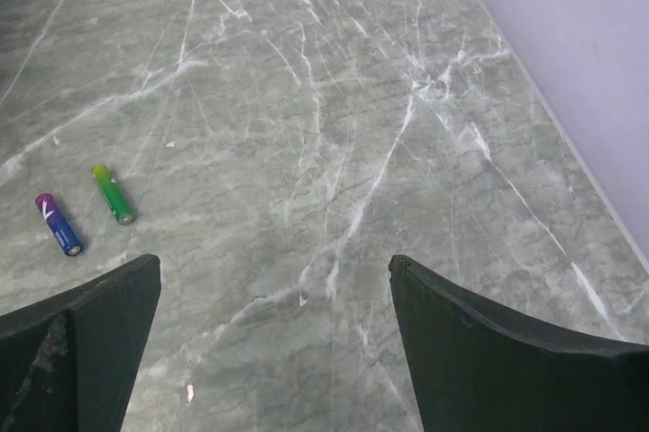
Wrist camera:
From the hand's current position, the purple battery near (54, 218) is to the left.
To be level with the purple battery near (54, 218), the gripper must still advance 59 mm.
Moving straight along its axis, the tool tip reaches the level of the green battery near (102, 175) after 89 mm.
